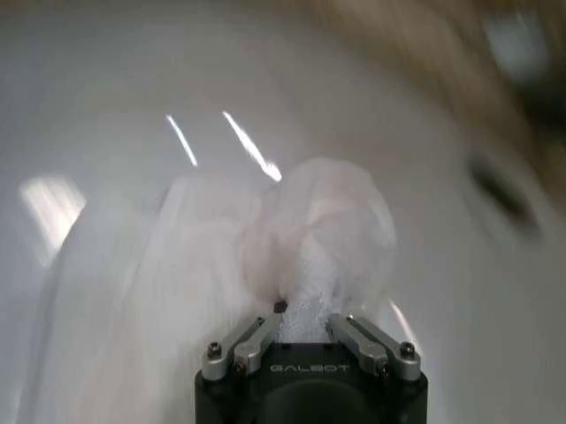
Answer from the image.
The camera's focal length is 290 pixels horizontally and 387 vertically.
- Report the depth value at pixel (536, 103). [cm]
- 27.3 centimetres
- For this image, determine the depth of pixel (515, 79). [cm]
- 27.8 centimetres
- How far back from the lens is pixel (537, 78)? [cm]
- 26.8 centimetres
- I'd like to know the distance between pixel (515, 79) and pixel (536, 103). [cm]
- 2.6 centimetres
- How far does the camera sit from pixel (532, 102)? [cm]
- 27.4 centimetres
